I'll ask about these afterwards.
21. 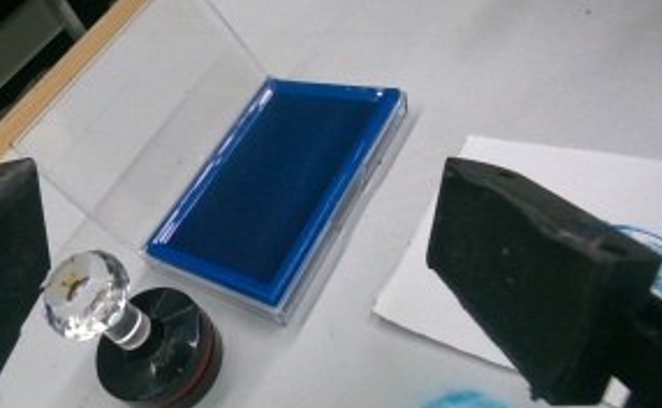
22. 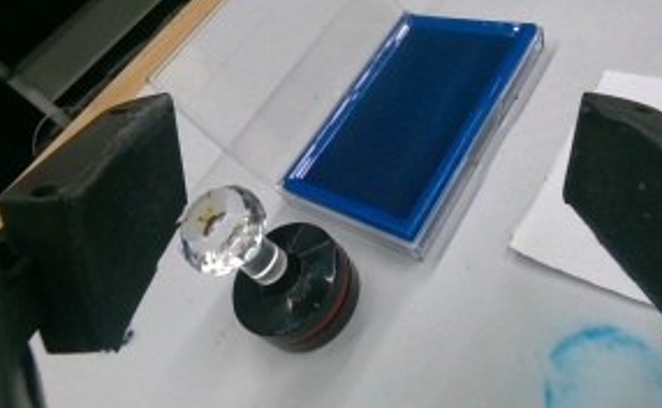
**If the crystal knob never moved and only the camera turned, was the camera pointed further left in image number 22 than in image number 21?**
yes

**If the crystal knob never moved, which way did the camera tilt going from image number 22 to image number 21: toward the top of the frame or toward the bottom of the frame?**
toward the top of the frame

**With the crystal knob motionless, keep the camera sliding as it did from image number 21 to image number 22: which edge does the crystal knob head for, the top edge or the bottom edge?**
the top edge

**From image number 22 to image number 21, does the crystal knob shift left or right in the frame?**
left

